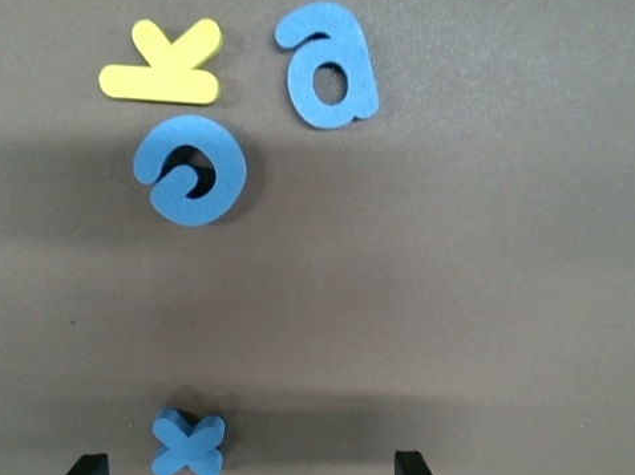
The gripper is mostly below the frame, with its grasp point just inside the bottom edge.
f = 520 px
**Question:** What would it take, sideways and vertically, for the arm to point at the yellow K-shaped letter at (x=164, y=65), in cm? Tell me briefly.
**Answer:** I'd say 2.3cm to the left and 12.1cm up.

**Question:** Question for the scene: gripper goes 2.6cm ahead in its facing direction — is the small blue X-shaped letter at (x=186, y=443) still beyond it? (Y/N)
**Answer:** N.

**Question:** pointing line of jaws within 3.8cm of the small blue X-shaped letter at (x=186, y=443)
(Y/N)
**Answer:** Y.

